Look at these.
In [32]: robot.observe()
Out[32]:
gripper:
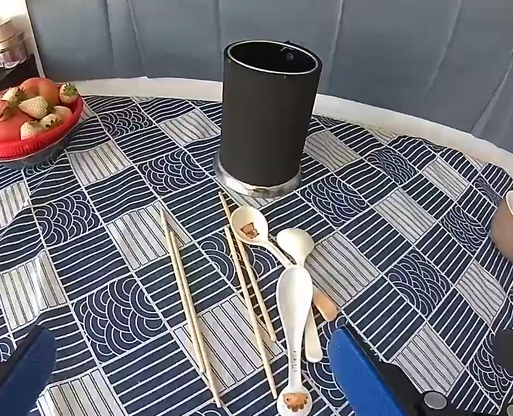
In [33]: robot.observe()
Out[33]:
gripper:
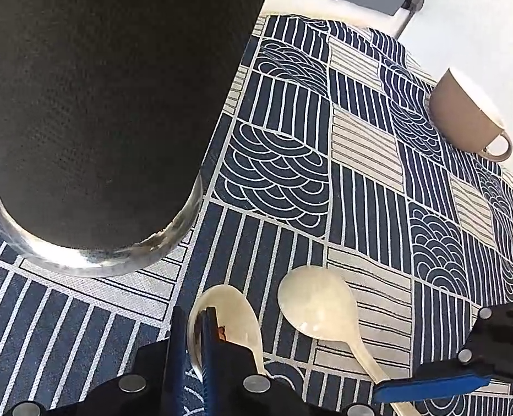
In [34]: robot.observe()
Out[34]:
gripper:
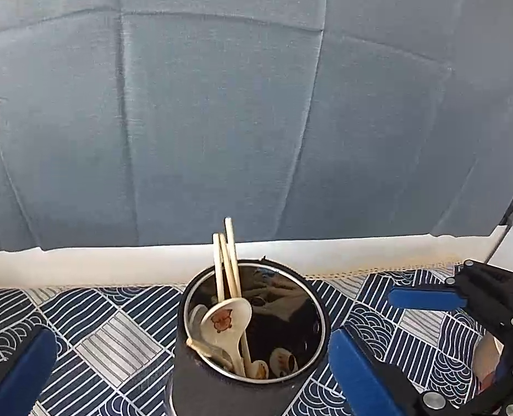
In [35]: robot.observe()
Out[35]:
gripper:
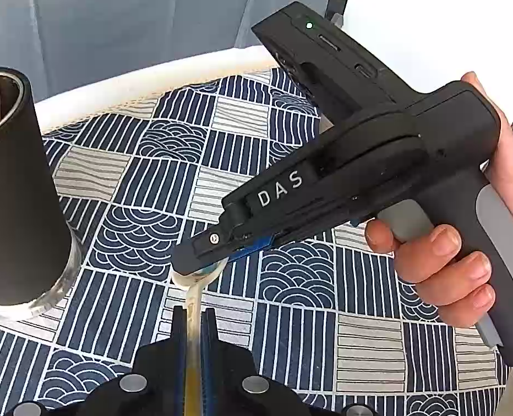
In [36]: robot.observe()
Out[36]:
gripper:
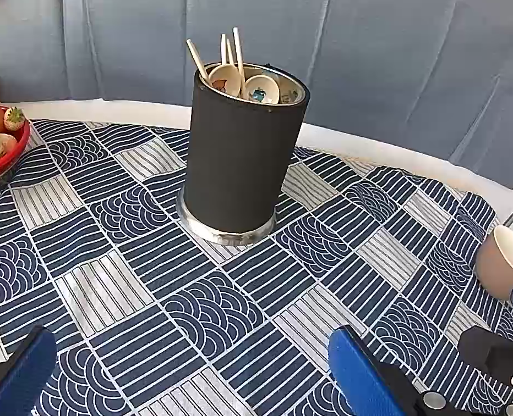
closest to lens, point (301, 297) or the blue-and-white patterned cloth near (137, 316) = the blue-and-white patterned cloth near (137, 316)
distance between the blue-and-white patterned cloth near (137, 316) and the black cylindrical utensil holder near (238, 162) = 165 mm
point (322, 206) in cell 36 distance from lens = 443 mm
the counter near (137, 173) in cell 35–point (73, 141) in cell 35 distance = 96 mm
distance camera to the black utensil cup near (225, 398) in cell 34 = 194 mm
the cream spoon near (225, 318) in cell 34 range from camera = 243 mm
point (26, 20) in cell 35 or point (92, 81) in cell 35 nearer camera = point (26, 20) in cell 35
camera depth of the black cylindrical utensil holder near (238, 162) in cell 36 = 299 mm
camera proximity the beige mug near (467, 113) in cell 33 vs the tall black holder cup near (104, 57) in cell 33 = the tall black holder cup
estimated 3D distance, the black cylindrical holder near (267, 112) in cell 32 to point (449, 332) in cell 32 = 313 mm
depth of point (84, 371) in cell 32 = 245 mm
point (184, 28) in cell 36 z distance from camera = 455 mm
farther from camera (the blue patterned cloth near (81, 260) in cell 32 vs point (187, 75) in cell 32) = point (187, 75) in cell 32
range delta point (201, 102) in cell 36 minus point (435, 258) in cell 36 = -144 mm
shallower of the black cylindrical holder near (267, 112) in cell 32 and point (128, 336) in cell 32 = point (128, 336) in cell 32
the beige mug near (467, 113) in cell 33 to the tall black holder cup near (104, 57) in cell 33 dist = 383 mm
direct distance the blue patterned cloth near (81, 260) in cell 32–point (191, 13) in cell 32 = 441 mm
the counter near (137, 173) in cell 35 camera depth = 342 mm
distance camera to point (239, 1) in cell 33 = 73 mm
